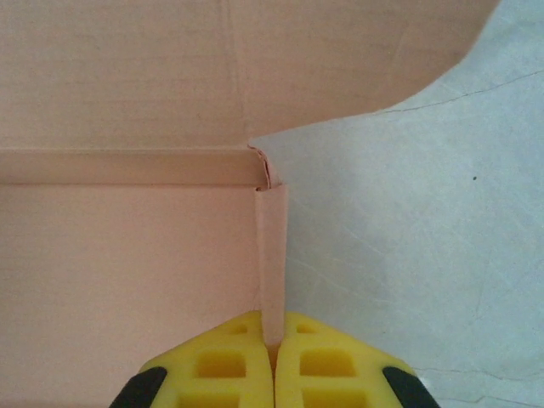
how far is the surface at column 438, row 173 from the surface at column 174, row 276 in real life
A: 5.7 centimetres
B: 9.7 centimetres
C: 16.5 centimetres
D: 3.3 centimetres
B
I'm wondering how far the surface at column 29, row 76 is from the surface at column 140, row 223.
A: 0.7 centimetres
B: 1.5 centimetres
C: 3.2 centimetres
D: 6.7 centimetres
D
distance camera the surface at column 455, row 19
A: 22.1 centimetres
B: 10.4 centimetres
B
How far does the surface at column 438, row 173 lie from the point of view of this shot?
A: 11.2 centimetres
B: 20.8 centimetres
A
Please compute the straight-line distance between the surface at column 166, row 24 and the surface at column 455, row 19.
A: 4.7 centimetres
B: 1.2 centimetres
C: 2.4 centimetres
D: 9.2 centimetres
D
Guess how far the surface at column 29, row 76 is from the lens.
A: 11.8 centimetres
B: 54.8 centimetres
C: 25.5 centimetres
A
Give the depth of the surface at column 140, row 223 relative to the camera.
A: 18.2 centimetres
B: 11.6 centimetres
B
